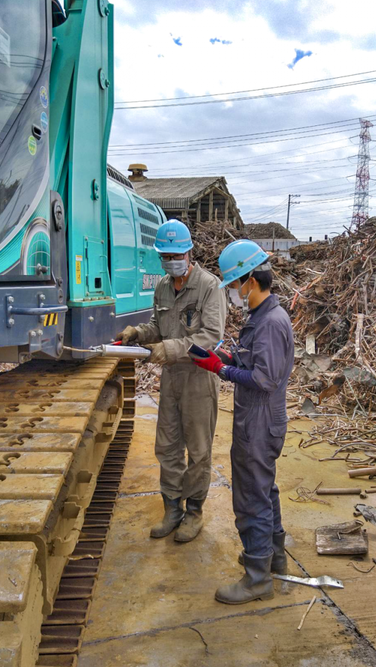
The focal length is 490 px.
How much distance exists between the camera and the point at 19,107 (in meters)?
2.24

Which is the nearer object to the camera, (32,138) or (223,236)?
(32,138)

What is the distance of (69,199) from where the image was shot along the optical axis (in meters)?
2.89

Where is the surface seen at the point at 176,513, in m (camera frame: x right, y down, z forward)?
(-0.09, 1.30, 3.53)

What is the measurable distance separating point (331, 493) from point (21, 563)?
3296 millimetres

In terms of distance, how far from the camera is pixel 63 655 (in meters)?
2.30

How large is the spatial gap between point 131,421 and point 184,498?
81.0 inches

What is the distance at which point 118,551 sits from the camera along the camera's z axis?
3.27 metres

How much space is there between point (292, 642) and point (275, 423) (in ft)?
3.55

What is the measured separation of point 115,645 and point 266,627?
0.78m

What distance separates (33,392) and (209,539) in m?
1.65

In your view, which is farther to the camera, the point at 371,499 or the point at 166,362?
the point at 371,499

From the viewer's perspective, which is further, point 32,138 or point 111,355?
point 111,355

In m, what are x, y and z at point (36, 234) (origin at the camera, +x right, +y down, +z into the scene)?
(-0.73, -0.48, 2.37)

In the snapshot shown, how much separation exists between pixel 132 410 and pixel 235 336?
16.1 feet

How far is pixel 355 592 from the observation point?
9.39 feet

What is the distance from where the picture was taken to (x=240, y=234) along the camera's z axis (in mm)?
14491

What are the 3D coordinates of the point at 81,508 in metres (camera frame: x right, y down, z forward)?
(-0.57, 0.94, 2.63)

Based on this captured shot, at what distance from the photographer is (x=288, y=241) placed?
27548 mm

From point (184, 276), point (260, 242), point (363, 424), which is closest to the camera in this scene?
point (184, 276)

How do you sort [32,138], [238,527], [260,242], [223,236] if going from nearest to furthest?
1. [32,138]
2. [238,527]
3. [223,236]
4. [260,242]

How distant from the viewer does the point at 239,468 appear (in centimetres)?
274

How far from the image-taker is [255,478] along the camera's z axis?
8.74ft
